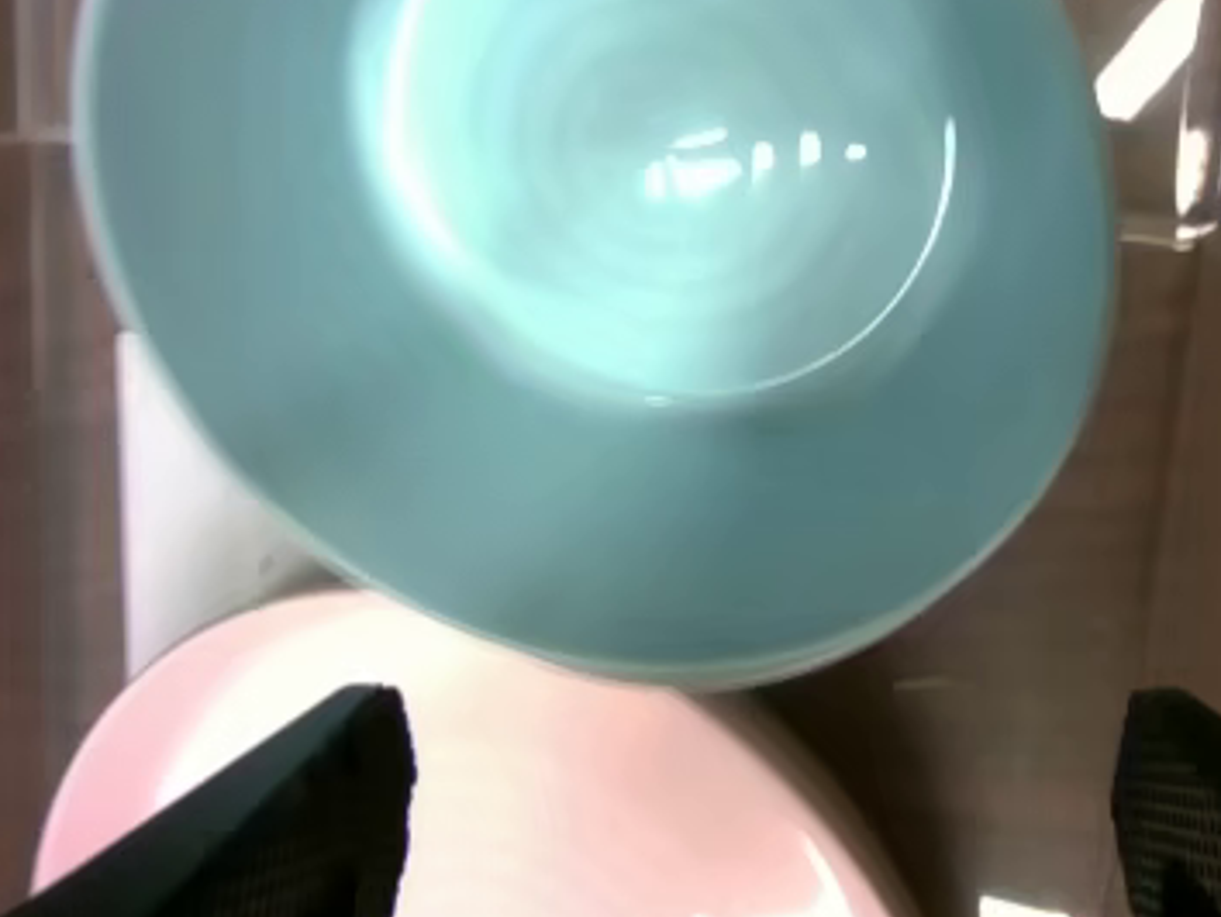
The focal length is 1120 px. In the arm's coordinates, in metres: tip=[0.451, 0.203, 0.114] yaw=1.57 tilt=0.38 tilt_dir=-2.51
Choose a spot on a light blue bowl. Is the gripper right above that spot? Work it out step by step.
Light blue bowl: at (598, 174)
Going straight down, the gripper lands at: (839, 568)
Gap right in the image ≈ -0.046 m
Gap up in the image ≈ 0.051 m
Image right, in the arm's axes = (cos(yaw), sin(yaw)) = (cos(1.57), sin(1.57)) = (0.001, 1.000)
Image up, in the arm's axes = (-sin(yaw), cos(yaw)) = (-1.000, 0.001)
Move = gap right × image right + gap up × image up = -0.046 × (0.001, 1.000) + 0.051 × (-1.000, 0.001) = (-0.051, -0.046) m
New position = tip + move = (0.451, 0.203) + (-0.051, -0.046) = (0.400, 0.157) m
Length of the move = √((-0.051)² + (-0.046)²) = 0.069 m
Lined up (within 0.02 m)? 0.069 ≥ 0.02, so no
